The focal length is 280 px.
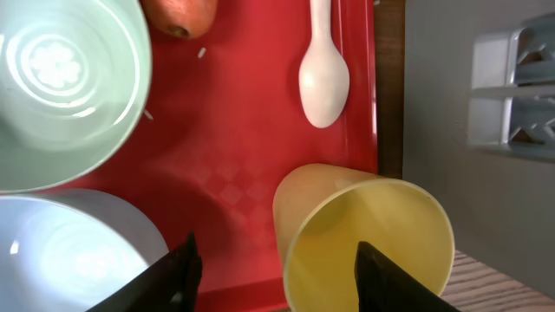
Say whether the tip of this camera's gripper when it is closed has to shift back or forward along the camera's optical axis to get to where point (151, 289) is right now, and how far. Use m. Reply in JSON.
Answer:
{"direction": "back", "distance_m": 0.033}

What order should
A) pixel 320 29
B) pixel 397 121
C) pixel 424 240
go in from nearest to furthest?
pixel 424 240, pixel 320 29, pixel 397 121

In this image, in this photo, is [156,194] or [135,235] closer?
[135,235]

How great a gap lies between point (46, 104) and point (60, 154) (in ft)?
0.095

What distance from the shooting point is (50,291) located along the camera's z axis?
171 mm

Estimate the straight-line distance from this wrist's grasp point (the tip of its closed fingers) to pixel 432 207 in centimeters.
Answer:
7.5

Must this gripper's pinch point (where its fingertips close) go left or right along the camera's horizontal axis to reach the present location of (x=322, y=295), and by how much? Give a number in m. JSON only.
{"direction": "right", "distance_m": 0.023}

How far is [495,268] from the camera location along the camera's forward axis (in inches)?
5.84

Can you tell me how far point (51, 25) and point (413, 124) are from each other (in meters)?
0.225

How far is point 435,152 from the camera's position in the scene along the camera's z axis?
0.177 m

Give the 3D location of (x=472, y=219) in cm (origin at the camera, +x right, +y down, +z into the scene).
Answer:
(10.9, 3.5, 15.6)

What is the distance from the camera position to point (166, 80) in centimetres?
16.7

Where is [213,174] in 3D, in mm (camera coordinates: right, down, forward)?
(-41, 11, 182)

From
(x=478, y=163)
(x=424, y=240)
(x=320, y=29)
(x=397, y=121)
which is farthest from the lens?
(x=397, y=121)

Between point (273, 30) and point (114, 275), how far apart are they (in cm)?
18.4

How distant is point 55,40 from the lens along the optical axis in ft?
0.495

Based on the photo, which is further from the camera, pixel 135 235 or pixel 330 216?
pixel 330 216

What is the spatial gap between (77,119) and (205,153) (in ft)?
0.244

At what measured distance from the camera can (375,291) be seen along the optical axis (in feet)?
0.247

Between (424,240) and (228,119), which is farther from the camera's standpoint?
(228,119)

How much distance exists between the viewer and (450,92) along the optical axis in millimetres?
162

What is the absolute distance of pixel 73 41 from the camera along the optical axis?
0.499ft

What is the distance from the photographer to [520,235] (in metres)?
0.132

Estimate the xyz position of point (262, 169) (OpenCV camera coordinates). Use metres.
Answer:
(-0.010, 0.008, 0.188)

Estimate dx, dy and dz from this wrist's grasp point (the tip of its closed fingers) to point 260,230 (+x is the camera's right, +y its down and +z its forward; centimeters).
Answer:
(-1.1, 1.8, 10.0)

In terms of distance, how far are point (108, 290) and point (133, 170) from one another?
81 millimetres

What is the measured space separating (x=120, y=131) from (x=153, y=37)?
0.193 feet
